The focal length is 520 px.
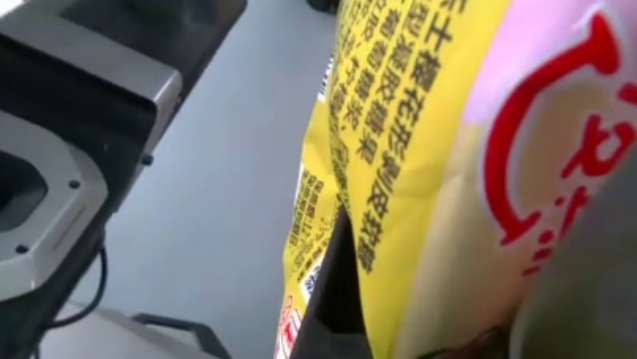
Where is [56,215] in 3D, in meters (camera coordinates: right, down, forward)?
(-0.172, 0.025, 0.362)

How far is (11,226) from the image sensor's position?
13.82 inches

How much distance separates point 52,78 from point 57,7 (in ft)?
0.282

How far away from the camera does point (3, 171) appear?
37.8 centimetres

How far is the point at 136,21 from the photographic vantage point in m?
0.519

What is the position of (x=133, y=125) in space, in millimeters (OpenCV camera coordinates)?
(-151, -44, 449)

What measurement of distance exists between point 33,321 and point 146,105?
191 mm

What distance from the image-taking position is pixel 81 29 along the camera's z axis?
0.481 metres

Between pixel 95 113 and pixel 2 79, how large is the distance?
7.1 cm

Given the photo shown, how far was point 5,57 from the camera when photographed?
441 millimetres

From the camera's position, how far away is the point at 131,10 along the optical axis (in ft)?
1.730

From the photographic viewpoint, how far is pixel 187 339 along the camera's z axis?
1015 millimetres

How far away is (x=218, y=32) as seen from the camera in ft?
1.874

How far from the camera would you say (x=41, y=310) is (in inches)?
13.63

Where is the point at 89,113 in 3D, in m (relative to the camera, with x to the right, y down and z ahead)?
(-0.184, -0.053, 0.446)
